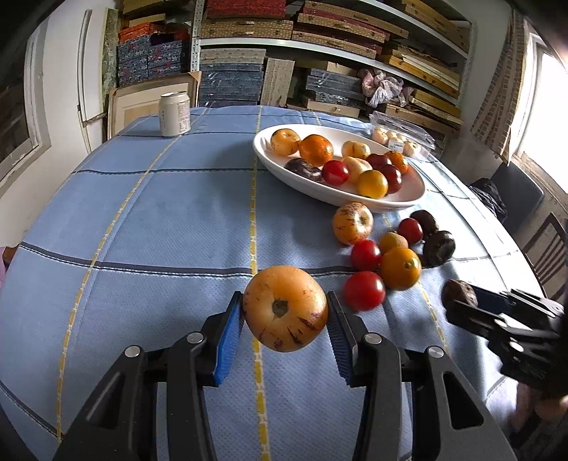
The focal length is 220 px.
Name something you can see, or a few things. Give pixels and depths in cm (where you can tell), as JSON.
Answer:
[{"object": "chair", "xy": [547, 244]}, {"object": "drink can", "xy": [174, 113], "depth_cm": 32.1}, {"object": "striped fruit", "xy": [352, 223], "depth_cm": 18.4}, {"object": "white oval bowl", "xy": [340, 200], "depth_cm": 20.6}, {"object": "yellow-orange streaked fruit", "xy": [284, 308], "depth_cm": 10.4}]

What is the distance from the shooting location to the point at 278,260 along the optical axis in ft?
0.597

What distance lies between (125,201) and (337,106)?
53.72 inches

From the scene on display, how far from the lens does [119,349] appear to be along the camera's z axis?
4.11 inches

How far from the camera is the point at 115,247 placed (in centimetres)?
16.3

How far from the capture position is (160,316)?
5.14 inches

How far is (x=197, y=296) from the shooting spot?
0.485 feet

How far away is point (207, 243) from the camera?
0.184 m

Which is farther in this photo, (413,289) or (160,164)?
(160,164)

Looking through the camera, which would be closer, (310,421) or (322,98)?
(310,421)

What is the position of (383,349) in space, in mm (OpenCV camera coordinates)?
(36, 40, 67)

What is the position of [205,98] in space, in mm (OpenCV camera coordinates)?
(-503, -896, 1086)

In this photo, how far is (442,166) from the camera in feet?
1.530

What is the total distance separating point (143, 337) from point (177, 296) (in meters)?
0.042

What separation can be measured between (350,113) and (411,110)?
0.433 metres

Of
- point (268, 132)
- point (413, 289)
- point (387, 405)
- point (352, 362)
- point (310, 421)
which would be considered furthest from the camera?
point (268, 132)

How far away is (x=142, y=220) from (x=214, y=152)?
6.77 inches

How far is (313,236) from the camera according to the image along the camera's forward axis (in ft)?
0.679
